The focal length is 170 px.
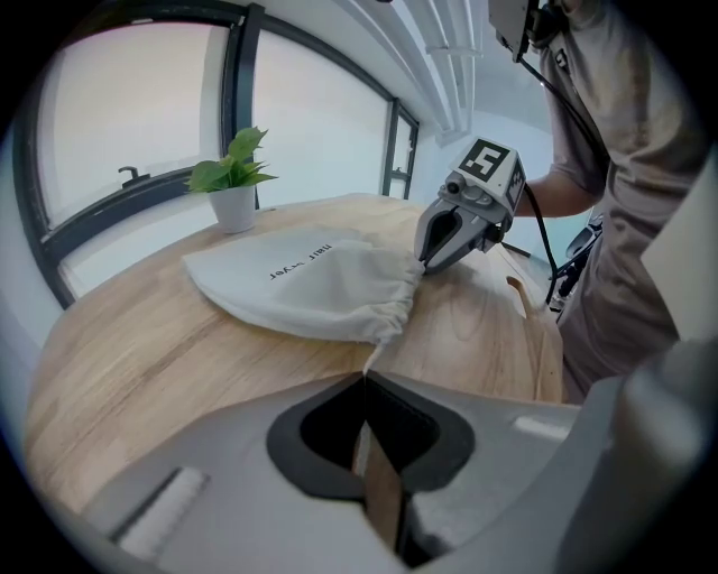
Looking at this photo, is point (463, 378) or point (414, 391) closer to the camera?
point (414, 391)

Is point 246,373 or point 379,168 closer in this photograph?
point 246,373

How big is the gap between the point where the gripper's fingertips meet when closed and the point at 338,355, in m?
0.03

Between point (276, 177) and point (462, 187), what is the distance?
0.34 m

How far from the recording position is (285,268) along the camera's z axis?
0.19 meters

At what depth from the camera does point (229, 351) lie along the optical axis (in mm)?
114

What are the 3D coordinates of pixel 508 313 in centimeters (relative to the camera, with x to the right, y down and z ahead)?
(19.3, 3.2, 17.9)

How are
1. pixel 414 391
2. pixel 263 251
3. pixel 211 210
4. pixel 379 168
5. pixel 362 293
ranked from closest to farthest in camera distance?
pixel 414 391, pixel 362 293, pixel 263 251, pixel 211 210, pixel 379 168

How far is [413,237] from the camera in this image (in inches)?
14.46

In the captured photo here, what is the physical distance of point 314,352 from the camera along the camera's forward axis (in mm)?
126

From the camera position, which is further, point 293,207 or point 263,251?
point 293,207

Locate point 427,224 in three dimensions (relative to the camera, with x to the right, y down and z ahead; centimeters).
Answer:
(9.2, -8.9, 21.6)

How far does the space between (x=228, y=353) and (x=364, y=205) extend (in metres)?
0.63

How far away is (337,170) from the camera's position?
118.9 centimetres

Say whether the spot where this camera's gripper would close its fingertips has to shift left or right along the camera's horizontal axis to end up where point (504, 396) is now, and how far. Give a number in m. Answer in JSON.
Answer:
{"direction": "right", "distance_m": 0.107}

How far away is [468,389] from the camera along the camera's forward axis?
10.6 centimetres

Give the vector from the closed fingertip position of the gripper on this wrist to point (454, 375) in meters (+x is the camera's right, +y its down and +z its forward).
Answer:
(0.066, 0.015, 0.006)

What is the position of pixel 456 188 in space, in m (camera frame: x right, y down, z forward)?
(0.125, -0.133, 0.187)

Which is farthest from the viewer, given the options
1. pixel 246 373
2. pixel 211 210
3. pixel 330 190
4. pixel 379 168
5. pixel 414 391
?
pixel 379 168

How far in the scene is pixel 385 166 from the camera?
175.2cm

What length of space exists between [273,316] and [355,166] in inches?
65.54

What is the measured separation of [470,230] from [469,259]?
5.32 inches

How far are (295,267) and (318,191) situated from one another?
1.18 meters

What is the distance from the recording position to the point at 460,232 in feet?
0.63

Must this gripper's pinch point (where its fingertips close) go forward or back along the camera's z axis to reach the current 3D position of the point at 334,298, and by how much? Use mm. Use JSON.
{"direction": "forward", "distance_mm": 49}

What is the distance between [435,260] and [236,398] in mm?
242

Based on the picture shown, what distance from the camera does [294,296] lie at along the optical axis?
0.16m
